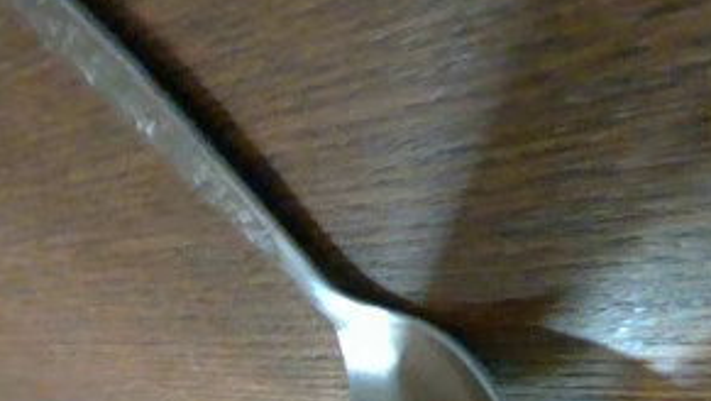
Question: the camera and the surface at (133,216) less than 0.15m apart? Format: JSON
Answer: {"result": true}

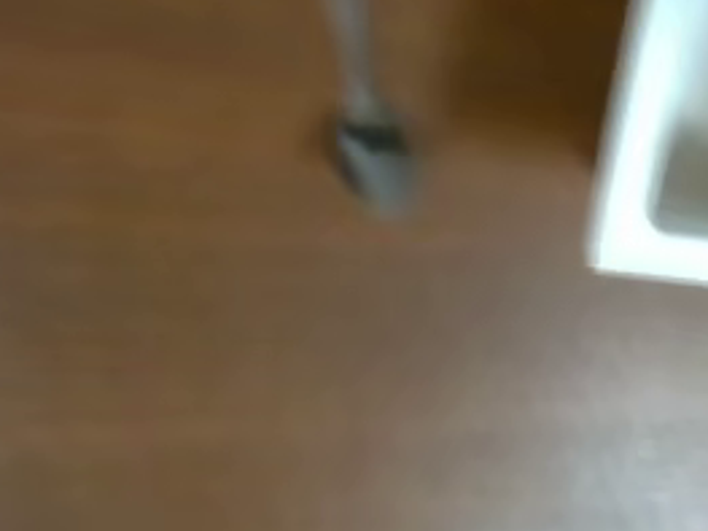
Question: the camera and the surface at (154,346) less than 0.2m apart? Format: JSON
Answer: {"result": false}

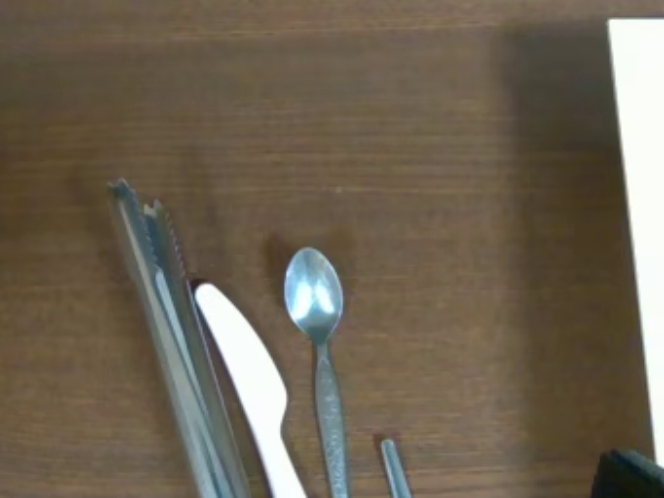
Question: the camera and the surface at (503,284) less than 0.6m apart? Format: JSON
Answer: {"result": true}

